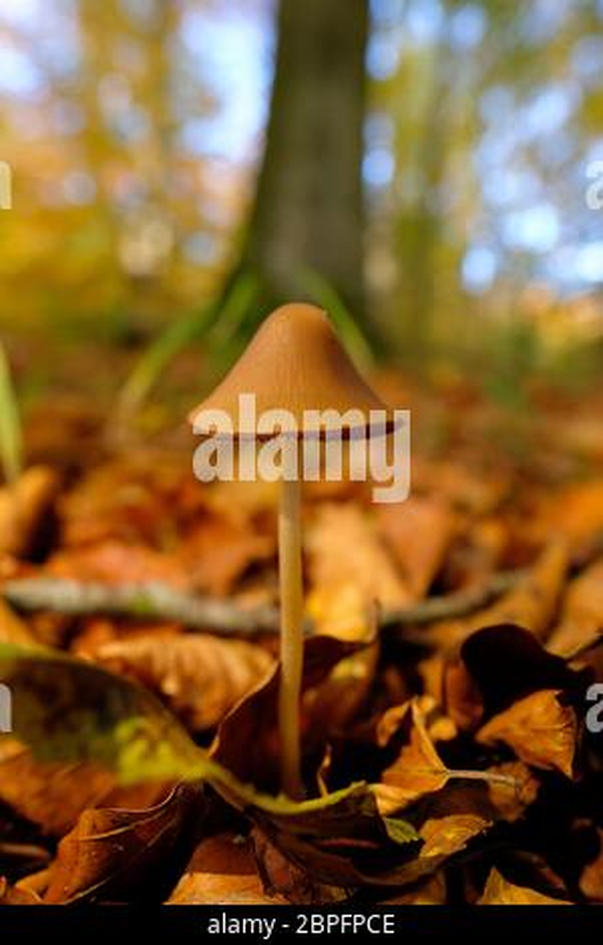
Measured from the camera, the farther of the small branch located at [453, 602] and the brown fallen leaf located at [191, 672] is the small branch.
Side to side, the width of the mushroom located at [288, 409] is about 0.04 meters.
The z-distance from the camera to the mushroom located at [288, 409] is 0.24 meters.
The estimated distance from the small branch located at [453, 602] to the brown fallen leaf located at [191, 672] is 0.08 meters.
